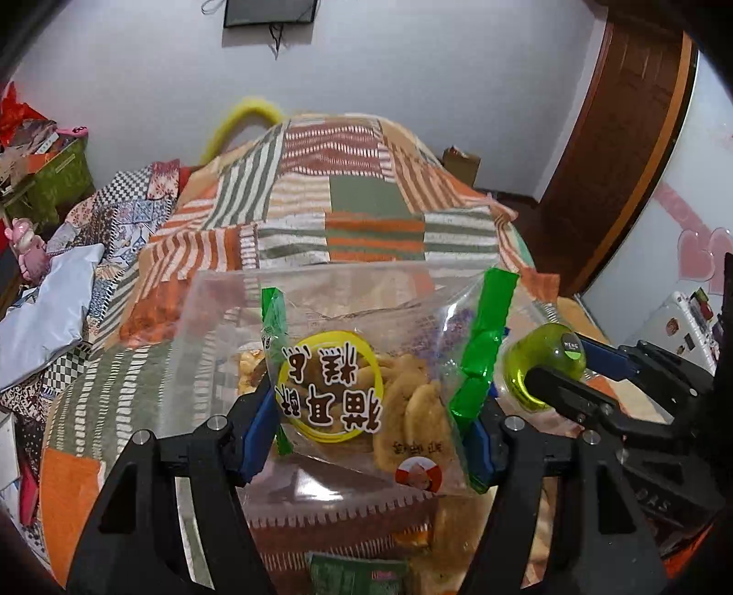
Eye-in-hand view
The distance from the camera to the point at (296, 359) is 78 mm.
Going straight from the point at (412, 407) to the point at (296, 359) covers 36 mm.
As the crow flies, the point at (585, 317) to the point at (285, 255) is 438 mm.
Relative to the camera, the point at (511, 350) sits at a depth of 140 mm.
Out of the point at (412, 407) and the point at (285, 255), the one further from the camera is the point at (285, 255).
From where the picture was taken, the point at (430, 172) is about 496 mm away.
